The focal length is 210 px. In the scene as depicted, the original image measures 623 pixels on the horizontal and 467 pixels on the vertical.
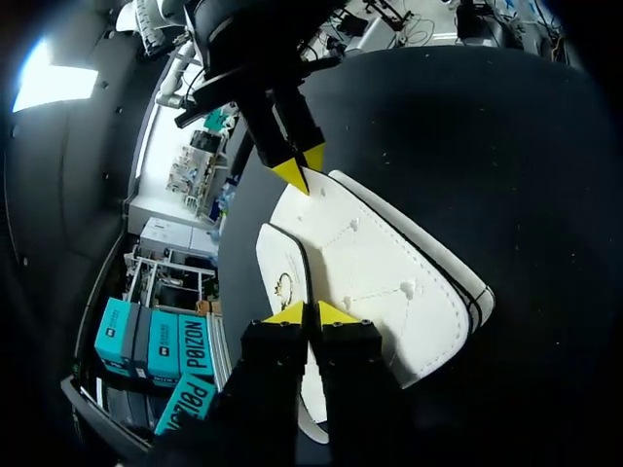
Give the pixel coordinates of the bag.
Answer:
(389, 282)

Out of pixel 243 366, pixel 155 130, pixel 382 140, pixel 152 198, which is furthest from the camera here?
pixel 152 198

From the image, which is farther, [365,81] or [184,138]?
[184,138]

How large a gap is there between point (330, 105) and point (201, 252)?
4.18 m

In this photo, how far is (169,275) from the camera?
3164mm

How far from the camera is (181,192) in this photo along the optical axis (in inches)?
176.94

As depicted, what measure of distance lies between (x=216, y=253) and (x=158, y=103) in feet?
10.28

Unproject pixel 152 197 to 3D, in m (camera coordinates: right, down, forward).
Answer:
(-4.191, -0.922, 4.203)

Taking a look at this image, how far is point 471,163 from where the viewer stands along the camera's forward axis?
0.327 ft

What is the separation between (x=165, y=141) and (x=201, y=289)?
361.8cm

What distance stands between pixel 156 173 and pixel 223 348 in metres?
5.18

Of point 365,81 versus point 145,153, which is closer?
point 365,81

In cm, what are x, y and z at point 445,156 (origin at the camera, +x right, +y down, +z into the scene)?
(9.6, -5.4, 11.8)

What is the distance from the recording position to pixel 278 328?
0.09 metres

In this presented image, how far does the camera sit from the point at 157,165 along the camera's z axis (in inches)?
154.33

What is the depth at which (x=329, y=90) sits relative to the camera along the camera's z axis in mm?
279

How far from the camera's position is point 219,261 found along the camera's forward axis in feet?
2.32

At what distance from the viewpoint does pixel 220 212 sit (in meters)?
4.25
